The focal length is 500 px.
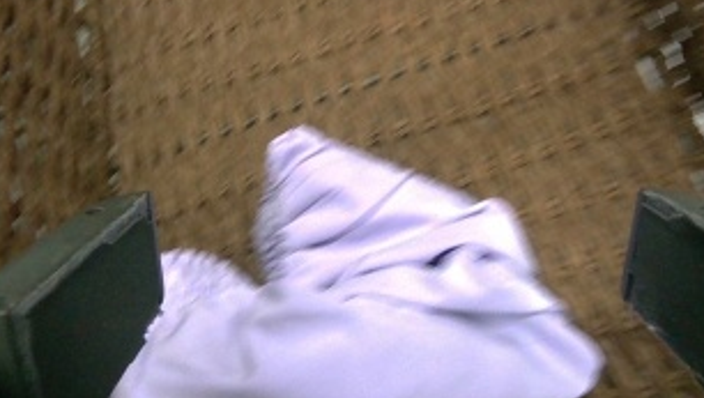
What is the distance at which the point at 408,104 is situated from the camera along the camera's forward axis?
21.4cm

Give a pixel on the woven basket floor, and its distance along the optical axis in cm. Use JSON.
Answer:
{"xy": [417, 44], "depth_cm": 21.9}

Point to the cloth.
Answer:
[371,320]

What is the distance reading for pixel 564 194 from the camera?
0.666ft

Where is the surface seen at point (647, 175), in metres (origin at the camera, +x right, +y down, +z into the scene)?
(0.119, -0.009, 0.200)

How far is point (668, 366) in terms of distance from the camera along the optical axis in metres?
0.188

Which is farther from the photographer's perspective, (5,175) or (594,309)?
(594,309)

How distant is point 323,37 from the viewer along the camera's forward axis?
0.222 m

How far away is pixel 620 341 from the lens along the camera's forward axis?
0.192 m

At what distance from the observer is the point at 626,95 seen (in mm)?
207

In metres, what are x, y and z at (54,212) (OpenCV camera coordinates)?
(-0.101, 0.005, 0.169)

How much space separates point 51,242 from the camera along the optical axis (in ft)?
0.233

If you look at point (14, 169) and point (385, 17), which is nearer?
point (14, 169)

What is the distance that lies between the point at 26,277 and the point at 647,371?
204 mm

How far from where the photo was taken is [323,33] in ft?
0.730

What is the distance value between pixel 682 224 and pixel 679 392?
0.488ft

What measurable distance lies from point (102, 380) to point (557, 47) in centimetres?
21.1

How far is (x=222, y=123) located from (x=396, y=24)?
3.53 inches

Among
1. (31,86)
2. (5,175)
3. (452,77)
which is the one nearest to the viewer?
(5,175)
